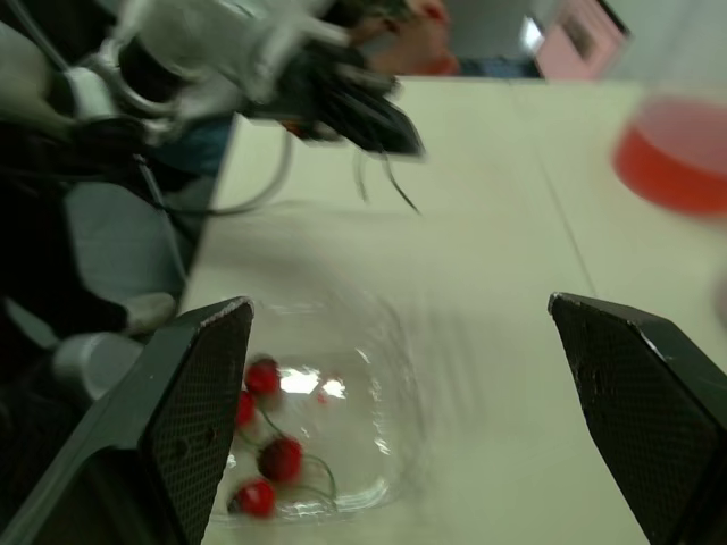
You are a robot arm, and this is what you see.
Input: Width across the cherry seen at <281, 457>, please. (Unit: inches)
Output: around 1.2 inches
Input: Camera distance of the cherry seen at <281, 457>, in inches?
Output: around 12.0 inches
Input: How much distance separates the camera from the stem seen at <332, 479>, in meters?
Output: around 0.313 meters
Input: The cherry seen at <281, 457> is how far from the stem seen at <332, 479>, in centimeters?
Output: around 4.1 centimeters
